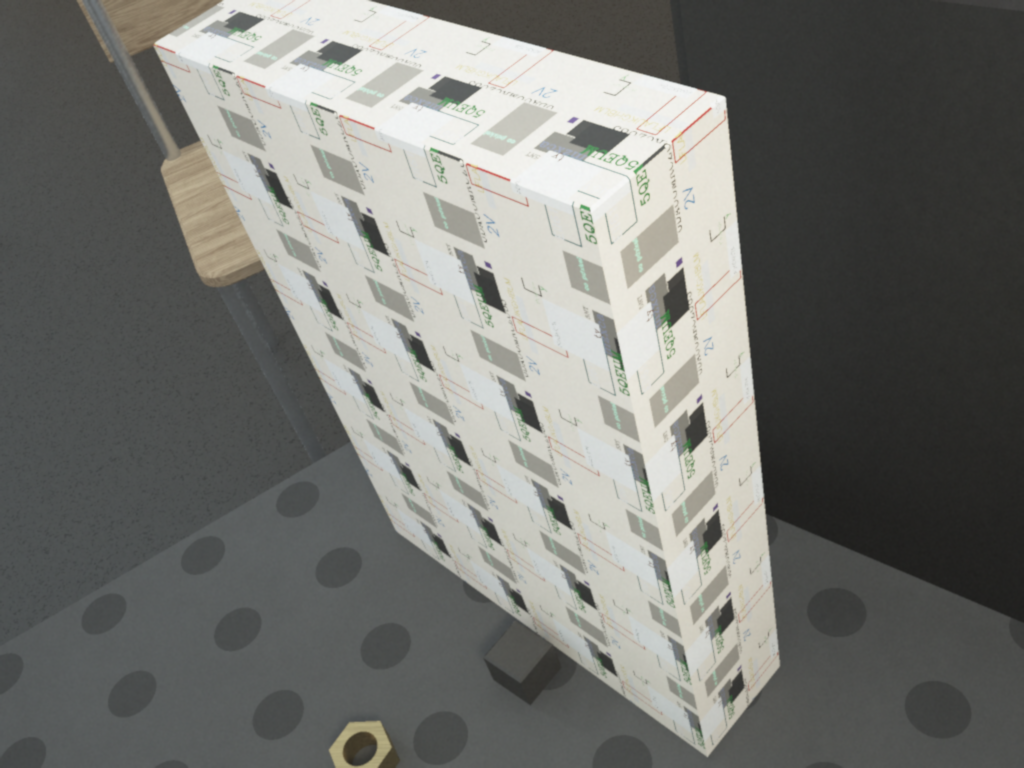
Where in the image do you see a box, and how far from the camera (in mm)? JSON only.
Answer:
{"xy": [516, 321], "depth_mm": 319}

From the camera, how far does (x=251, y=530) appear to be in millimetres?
605

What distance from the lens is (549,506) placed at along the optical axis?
0.398 m

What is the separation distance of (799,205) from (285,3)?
19.5 centimetres

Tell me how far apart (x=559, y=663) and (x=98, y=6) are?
1.538 m

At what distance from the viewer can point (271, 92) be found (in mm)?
336

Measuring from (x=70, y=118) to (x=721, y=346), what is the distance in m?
3.217

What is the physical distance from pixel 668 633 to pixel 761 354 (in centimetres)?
12.8

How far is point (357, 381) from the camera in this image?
1.514ft

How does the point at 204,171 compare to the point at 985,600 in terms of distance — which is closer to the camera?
the point at 985,600

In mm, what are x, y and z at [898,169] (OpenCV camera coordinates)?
(124, -69, 347)

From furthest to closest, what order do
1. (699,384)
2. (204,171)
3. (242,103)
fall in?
(204,171)
(242,103)
(699,384)

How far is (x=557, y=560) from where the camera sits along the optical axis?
1.409 ft

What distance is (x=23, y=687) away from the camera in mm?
564

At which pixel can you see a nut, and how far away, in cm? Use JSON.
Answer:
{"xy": [362, 739], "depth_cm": 49.2}

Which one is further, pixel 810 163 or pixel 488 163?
pixel 810 163

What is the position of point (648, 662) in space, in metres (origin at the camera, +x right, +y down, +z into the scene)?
(0.055, 0.112, 0.432)

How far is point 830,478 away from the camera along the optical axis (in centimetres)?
48.2

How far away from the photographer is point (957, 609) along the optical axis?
18.82 inches
